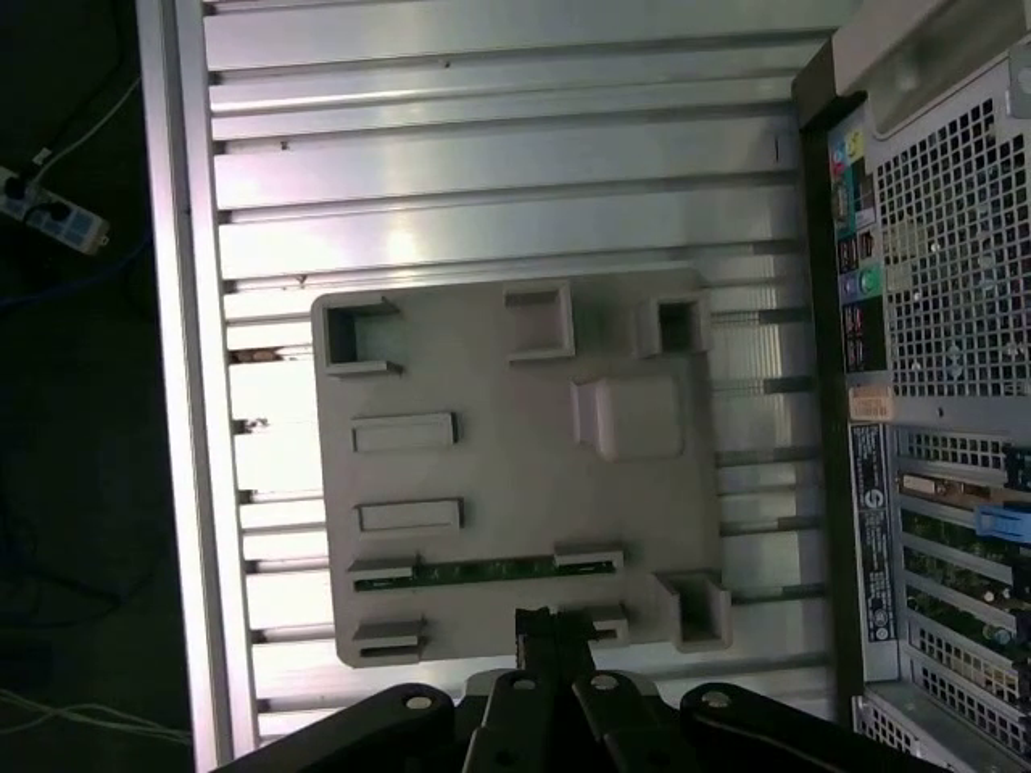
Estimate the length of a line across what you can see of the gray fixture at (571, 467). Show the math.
Physical size: about 21.7 cm
Opposite edges: (323, 485), (714, 458)
Size in the image = sqrt((714 - 323)^2 + (485 - 458)^2) = 392 px
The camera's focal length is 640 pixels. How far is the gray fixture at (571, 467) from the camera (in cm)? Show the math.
Distance from the camera = focal length * physical size / size in the image = 640 * 21.7 / 392 = 35.4 cm
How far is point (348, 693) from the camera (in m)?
0.361
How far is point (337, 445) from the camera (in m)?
0.351
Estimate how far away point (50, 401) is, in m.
1.169
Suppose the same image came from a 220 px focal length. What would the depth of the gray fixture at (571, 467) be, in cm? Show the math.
Distance from the camera = focal length * physical size / size in the image = 220 * 21.7 / 392 = 12.2 cm
